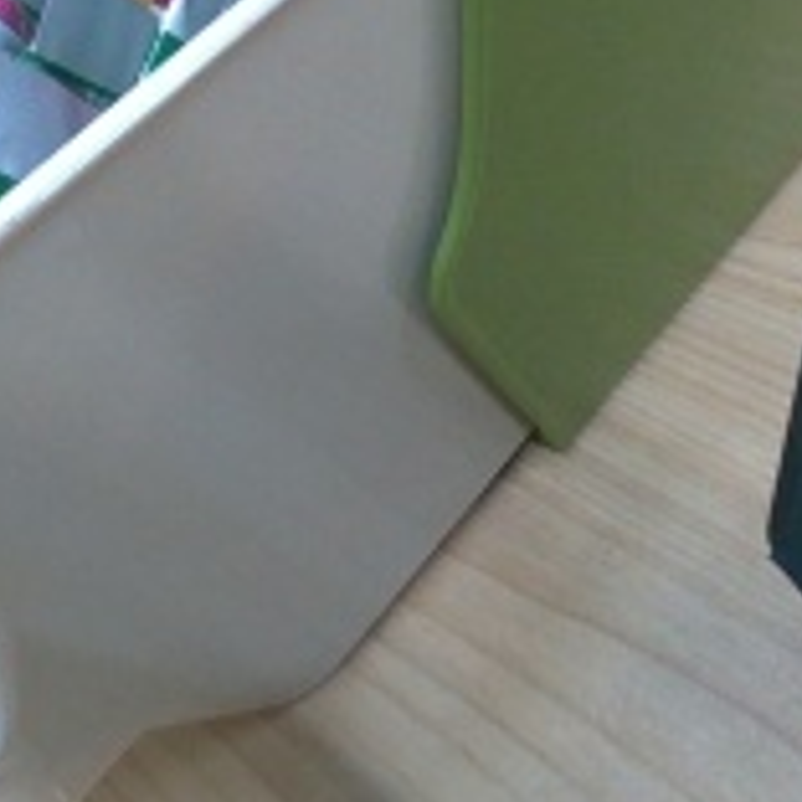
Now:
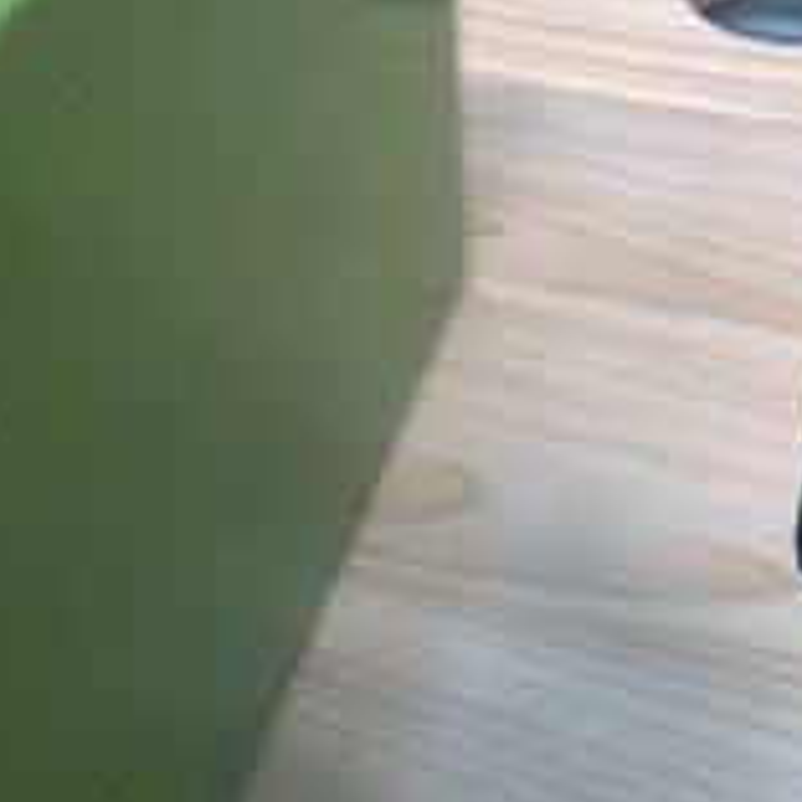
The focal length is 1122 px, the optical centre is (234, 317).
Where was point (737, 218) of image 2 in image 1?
out of view
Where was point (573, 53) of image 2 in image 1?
out of view
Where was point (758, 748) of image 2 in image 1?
out of view
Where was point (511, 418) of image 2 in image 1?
out of view
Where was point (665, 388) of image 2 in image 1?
out of view
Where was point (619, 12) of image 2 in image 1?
out of view
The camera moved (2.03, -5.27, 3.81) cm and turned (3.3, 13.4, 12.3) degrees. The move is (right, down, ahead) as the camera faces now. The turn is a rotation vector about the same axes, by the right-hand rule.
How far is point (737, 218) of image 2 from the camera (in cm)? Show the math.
In image 1: out of view, so can't triangulate
Depth by eye ~ 22.6 cm
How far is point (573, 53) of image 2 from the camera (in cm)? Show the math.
In image 1: out of view, so can't triangulate
Depth by eye ~ 27.1 cm
